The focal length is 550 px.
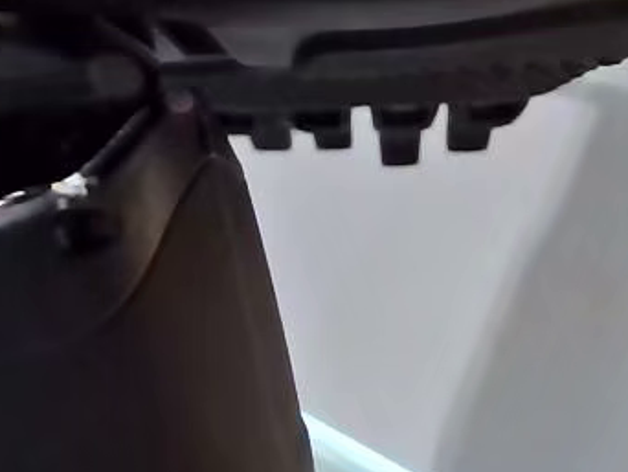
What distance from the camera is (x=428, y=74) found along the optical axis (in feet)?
0.229

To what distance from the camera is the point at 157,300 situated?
6.3 centimetres

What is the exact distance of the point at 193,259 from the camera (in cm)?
6.8

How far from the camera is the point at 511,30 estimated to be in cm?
6.1

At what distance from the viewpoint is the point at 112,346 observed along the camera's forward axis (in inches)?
2.36

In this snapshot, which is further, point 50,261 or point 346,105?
point 346,105

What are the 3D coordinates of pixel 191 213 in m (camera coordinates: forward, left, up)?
(0.068, 0.015, 0.003)

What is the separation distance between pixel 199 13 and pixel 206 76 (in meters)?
0.015

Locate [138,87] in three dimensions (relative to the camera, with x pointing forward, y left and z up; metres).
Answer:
(0.063, 0.020, 0.017)

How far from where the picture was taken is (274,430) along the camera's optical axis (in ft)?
0.271

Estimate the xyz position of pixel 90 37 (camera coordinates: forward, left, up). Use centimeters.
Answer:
(5.9, 2.5, 2.2)

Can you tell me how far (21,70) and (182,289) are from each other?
0.101 feet

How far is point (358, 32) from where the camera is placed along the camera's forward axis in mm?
61

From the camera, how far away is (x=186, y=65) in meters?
0.068

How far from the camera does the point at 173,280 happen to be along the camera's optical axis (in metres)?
0.065

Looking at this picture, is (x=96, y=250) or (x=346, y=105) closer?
(x=96, y=250)

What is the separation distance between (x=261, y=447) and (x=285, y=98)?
0.048 meters

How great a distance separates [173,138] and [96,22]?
0.050 feet

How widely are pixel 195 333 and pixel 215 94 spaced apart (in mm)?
32
